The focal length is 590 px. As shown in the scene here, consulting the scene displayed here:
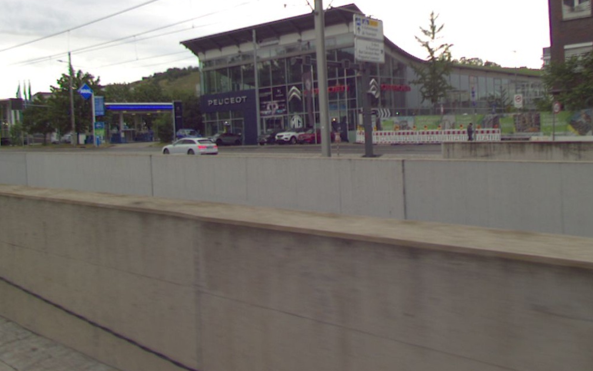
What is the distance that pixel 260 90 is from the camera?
62.3 meters

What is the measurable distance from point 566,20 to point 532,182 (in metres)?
35.4

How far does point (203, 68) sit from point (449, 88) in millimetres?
29046

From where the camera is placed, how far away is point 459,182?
39.9 feet

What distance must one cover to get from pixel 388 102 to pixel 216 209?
4587 centimetres

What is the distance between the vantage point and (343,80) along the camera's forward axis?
55092 millimetres

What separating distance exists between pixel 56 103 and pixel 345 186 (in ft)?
248

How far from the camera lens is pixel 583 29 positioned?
1579 inches

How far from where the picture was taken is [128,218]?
851 inches

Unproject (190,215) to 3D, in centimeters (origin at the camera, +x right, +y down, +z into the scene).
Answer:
(-331, 91, 1888)

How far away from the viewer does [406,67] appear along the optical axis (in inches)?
2339

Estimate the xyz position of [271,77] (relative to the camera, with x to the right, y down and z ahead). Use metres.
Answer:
(-2.61, -11.03, 61.31)

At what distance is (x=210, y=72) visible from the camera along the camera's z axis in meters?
67.1

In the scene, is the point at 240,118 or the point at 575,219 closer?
the point at 575,219

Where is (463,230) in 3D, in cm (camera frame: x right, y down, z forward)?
(351, 91, 1222)

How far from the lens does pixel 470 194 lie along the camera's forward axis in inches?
474

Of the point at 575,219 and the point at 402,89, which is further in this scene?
the point at 402,89

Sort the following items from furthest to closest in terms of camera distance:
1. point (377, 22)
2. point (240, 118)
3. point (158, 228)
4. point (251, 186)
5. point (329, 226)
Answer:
point (240, 118)
point (377, 22)
point (158, 228)
point (251, 186)
point (329, 226)

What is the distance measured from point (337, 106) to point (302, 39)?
7.90 metres

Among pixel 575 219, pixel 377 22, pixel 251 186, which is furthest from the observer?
pixel 377 22

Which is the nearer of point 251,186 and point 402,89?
point 251,186

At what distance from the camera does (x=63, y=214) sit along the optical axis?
25.2 m

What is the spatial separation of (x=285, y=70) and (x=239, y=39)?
6831mm
